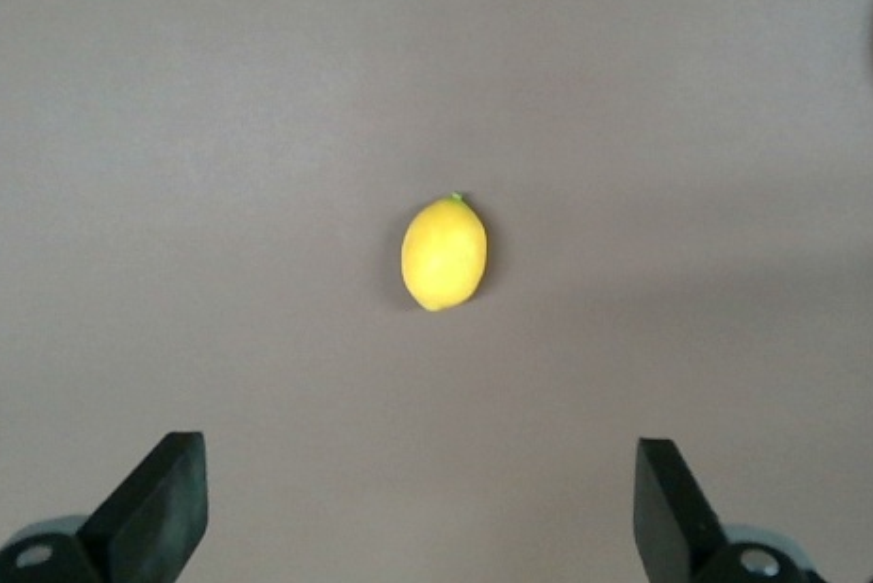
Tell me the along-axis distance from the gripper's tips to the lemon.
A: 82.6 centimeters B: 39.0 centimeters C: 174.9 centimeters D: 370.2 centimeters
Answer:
B: 39.0 centimeters
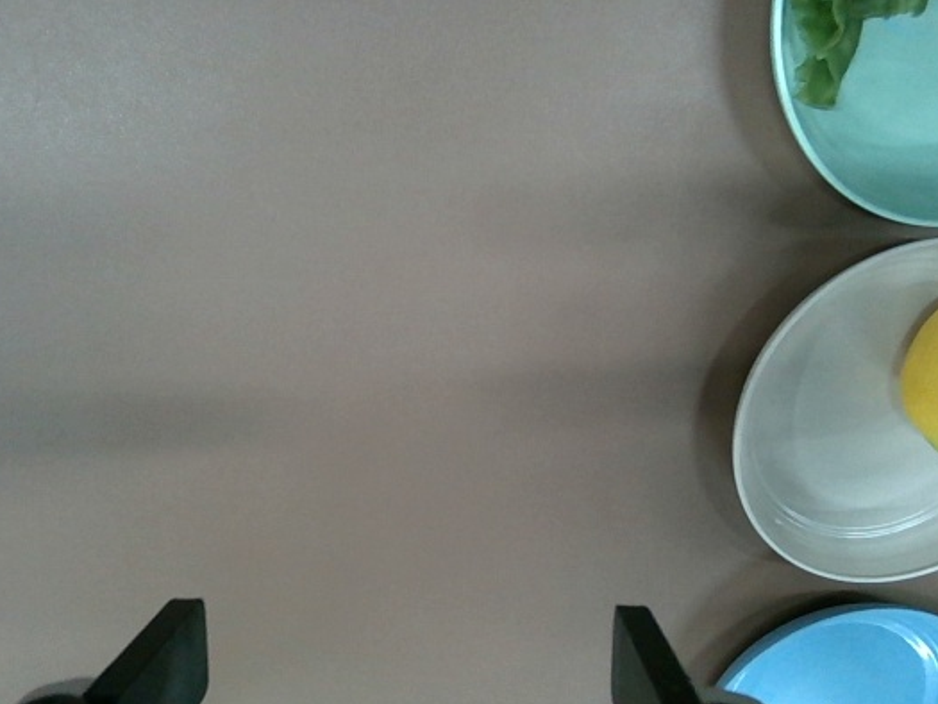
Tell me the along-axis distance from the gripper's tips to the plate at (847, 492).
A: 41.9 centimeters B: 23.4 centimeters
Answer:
B: 23.4 centimeters
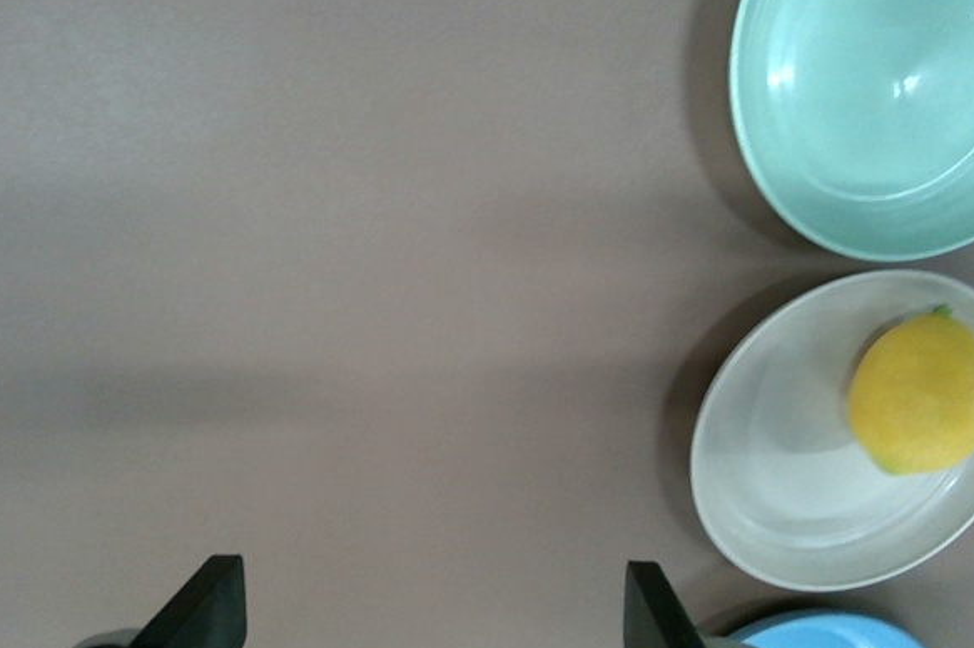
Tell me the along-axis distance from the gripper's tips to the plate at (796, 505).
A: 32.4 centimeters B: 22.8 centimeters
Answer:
B: 22.8 centimeters
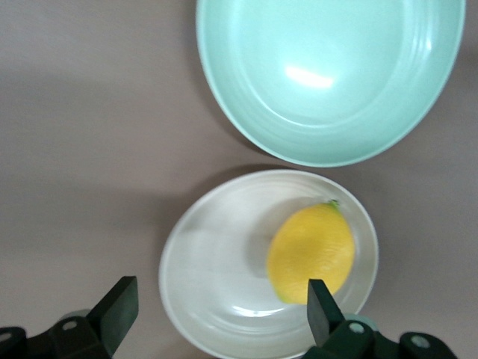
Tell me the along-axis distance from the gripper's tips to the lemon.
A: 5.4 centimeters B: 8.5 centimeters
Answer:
A: 5.4 centimeters
